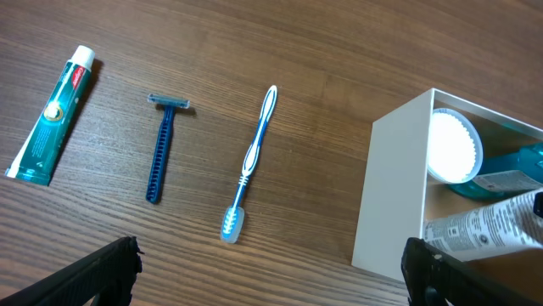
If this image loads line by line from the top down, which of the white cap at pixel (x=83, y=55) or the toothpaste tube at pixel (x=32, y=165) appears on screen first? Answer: the white cap
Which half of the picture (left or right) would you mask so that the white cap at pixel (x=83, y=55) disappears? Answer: left
